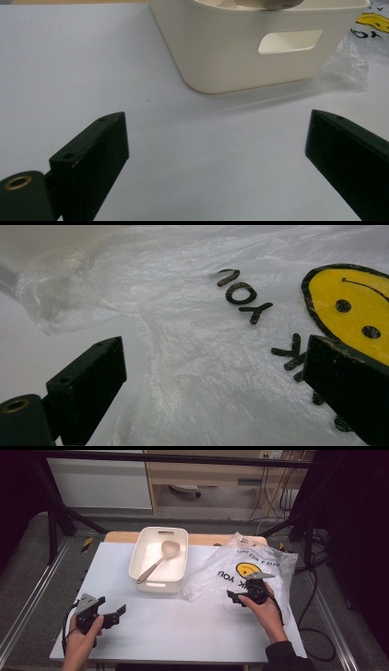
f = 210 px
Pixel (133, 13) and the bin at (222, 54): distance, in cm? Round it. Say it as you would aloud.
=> twenty-three centimetres
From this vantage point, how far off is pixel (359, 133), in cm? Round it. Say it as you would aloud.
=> seven centimetres
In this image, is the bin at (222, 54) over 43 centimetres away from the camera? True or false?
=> false
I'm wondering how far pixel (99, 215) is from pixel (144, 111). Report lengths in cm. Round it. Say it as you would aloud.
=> ten centimetres
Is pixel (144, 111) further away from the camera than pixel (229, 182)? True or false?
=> true
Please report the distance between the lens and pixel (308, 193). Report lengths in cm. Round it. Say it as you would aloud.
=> seventeen centimetres
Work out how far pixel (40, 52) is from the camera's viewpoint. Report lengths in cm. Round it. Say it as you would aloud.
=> twenty-five centimetres
